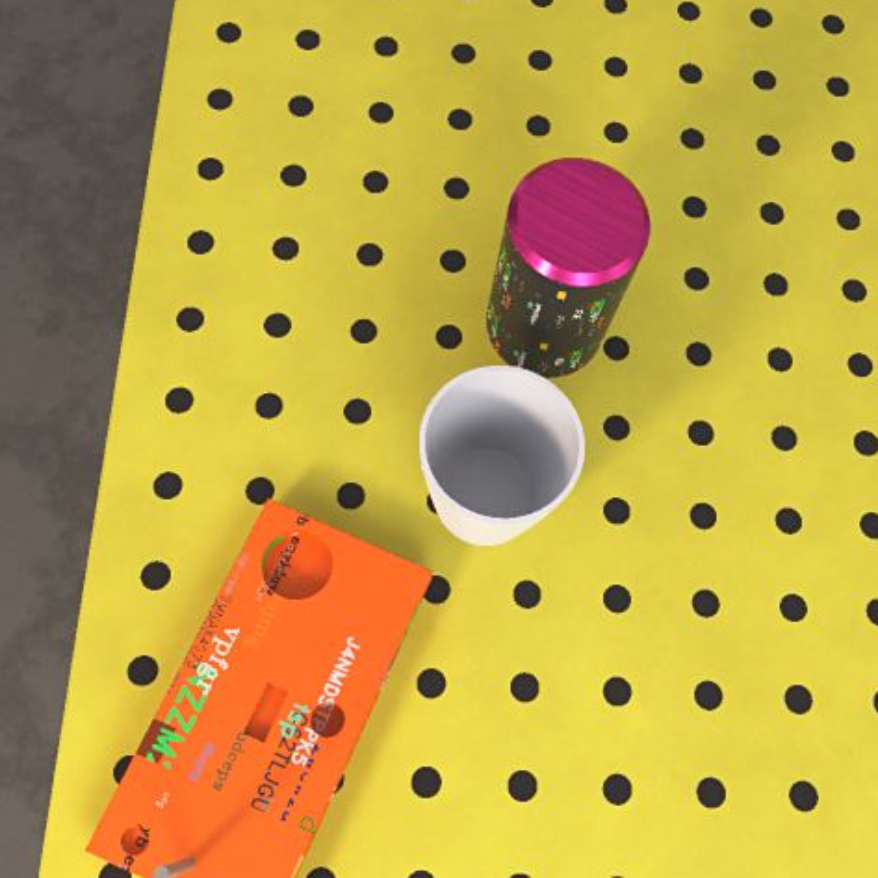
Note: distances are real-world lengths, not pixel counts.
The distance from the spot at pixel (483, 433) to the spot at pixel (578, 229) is 12.4 cm.
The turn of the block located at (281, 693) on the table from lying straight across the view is 66 degrees.
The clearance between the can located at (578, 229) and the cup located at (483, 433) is 3.4 cm.
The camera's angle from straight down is 18 degrees.
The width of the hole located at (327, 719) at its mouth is 1.6 cm.
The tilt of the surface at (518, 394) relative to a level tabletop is 84 degrees.
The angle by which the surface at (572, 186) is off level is 0 degrees.
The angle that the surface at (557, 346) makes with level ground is 90 degrees.
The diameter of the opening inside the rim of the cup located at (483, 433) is 7.0 cm.
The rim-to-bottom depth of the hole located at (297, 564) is 1.1 cm.
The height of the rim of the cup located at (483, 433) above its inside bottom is 8.6 cm.
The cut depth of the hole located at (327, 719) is 1.2 cm.
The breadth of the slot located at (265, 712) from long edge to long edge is 1.1 cm.
